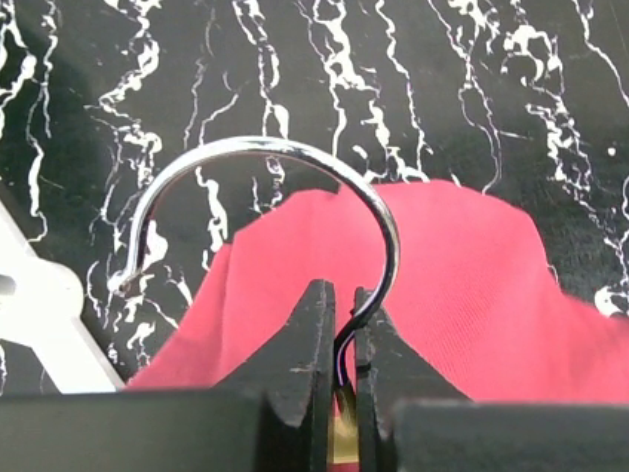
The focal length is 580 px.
### For this image, is the camera closer to the spot at (8, 70) or not, when compared with the spot at (381, 31)?
No.

### please estimate depth for the spot at (333, 137)
Tell me briefly.
Roughly 40.8 cm from the viewpoint.

### I need to know if the spot at (57, 374) is closer than 60 cm to the camera.
Yes.

### What's the z-distance of the spot at (85, 161) from the camera? Tell me briefly.
Estimated at 44.9 cm.

